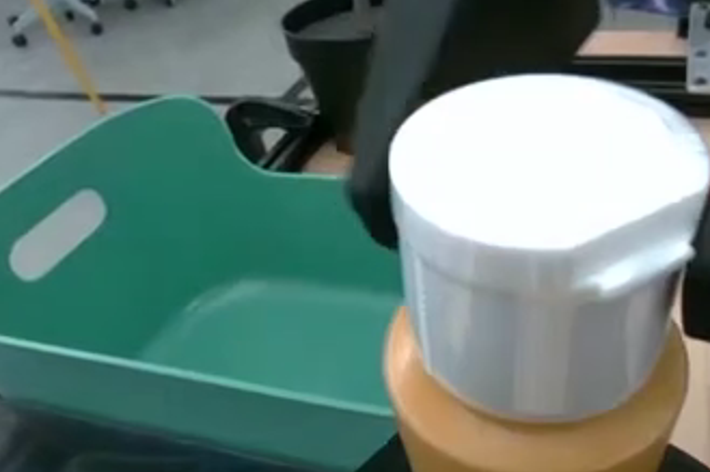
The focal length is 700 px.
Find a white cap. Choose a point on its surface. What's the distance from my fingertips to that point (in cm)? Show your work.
Where the fingertips would meet: pixel (511, 443), depth: about 11.0 cm
White cap: pixel (553, 167), depth: about 6.4 cm
Ahead = object depth - fingertip depth = 6.4 - 11.0 = -4.6 cm
Right of the fingertips: about 0.0 cm
Down from the fingertips: about -3.3 cm
Straight-line distance = sqrt(ahead^2 + right^2 + down^2) = sqrt((-4.6)^2 + 0.0^2 + (-3.3)^2) = 5.7 cm
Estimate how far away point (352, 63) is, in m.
0.483
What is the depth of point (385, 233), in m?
0.084
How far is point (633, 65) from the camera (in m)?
0.577
